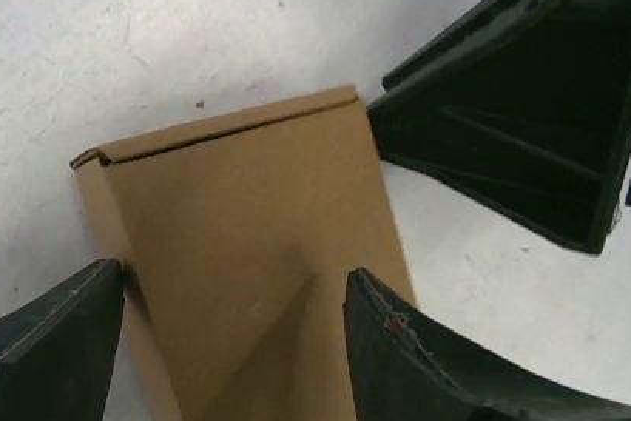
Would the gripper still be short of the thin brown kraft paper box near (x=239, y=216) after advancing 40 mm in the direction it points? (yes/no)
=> no
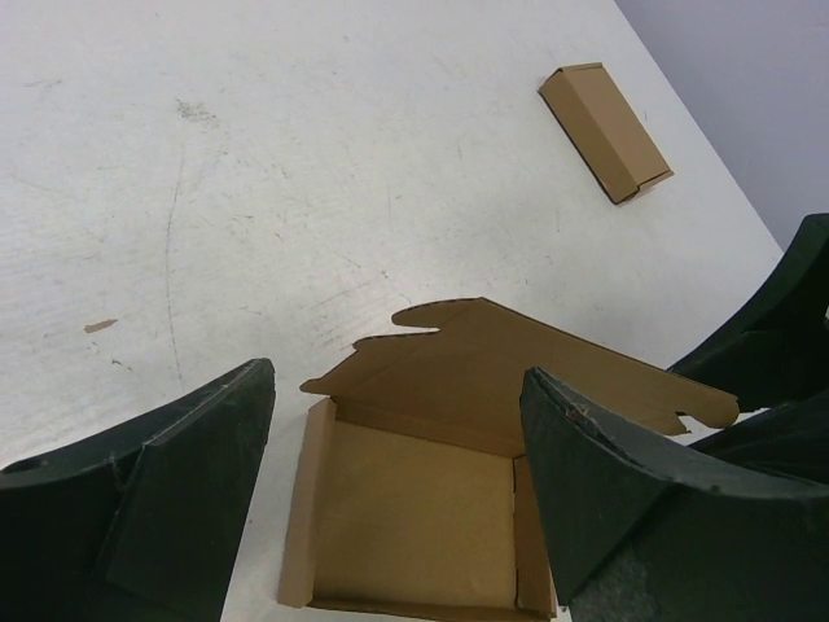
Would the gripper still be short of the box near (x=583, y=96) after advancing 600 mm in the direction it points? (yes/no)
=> no
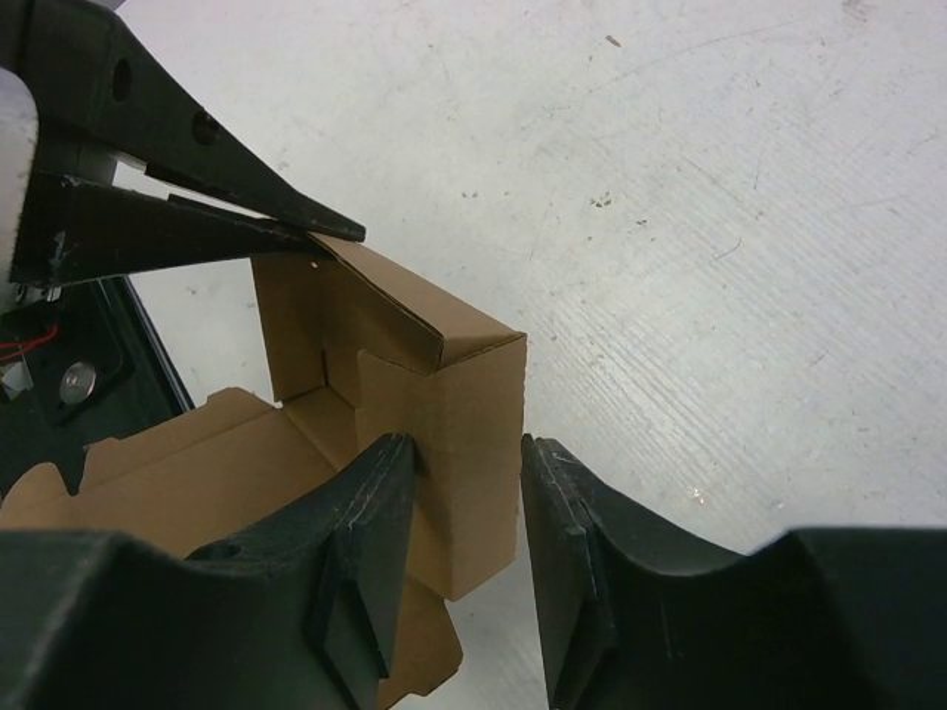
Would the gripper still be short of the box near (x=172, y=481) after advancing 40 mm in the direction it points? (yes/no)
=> no
